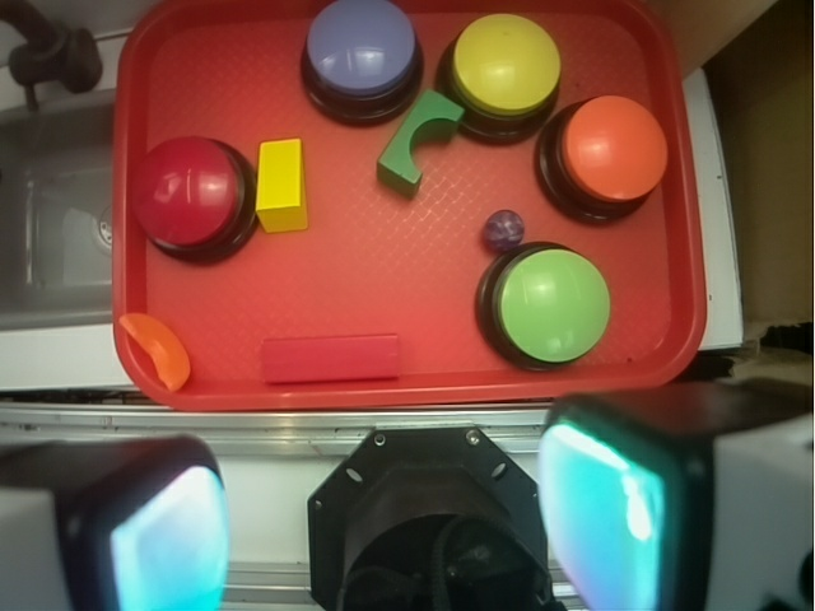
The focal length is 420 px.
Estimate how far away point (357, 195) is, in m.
0.30
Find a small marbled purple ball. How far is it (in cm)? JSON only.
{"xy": [504, 229], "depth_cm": 27.1}
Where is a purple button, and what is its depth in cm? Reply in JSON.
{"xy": [364, 55], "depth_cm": 26.4}
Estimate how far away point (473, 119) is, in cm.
28.5
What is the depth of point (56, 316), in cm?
29.2
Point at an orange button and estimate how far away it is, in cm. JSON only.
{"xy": [611, 152], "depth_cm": 26.2}
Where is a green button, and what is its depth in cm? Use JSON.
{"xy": [546, 302], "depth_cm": 25.8}
